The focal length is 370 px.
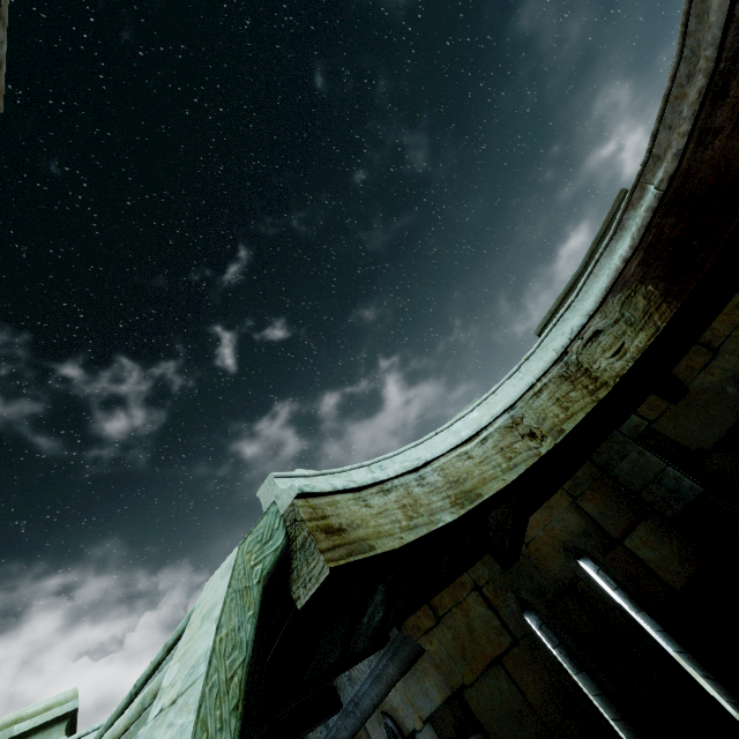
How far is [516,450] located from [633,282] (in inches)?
55.0

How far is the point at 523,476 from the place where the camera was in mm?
2504

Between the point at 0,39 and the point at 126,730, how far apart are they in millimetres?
2404

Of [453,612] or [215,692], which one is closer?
[215,692]

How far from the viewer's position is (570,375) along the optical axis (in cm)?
271

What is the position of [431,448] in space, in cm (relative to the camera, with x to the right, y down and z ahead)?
(46, 59, 277)

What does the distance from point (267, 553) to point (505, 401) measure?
196 cm

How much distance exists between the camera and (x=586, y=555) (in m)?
4.40

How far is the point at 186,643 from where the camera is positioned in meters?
1.37

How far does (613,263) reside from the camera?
2625 mm

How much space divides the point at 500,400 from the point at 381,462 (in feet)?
3.56

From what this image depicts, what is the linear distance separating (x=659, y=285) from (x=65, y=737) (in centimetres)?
508

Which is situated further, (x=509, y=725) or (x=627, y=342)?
(x=509, y=725)

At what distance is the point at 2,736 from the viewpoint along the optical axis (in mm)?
2453

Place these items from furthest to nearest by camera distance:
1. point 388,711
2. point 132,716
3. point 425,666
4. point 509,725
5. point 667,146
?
point 388,711 > point 425,666 > point 509,725 > point 667,146 > point 132,716

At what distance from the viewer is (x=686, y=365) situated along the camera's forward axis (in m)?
4.46

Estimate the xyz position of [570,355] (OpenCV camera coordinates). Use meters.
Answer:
(1.50, -0.11, 2.75)

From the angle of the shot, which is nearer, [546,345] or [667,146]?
[667,146]

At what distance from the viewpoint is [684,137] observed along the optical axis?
2.07m

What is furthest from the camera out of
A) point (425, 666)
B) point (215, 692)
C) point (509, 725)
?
point (425, 666)

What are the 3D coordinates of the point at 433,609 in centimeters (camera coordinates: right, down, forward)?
(76, 282, 436)

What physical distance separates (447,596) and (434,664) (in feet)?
2.25

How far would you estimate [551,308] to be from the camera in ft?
18.4
